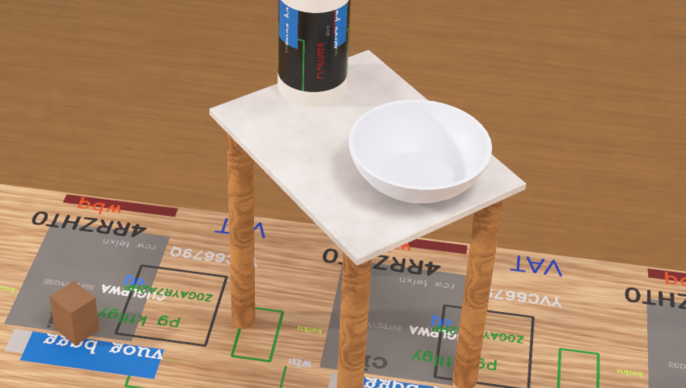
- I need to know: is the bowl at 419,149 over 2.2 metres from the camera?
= No
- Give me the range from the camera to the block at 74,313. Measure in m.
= 1.23
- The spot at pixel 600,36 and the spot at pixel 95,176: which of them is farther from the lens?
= spot at pixel 600,36
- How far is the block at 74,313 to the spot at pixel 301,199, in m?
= 0.29
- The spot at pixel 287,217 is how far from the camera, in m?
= 2.54
